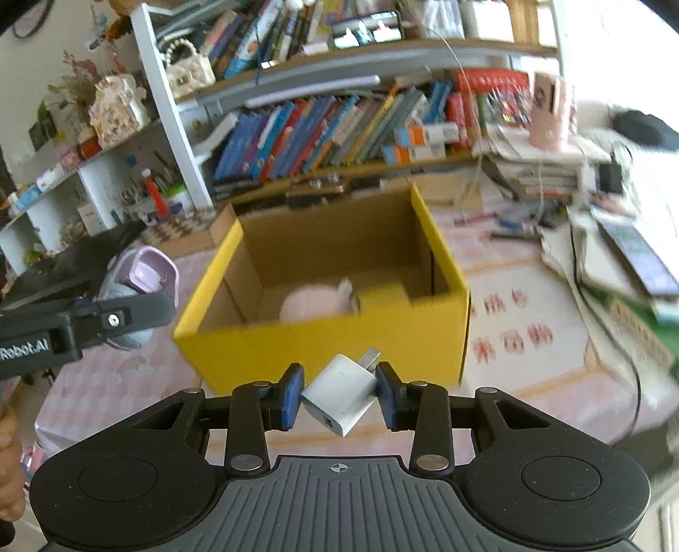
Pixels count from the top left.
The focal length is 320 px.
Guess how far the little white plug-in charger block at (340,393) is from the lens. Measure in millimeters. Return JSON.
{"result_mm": 119}
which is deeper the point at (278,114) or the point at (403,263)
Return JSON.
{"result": "point at (278,114)"}
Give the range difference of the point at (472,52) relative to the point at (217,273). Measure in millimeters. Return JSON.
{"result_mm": 269}
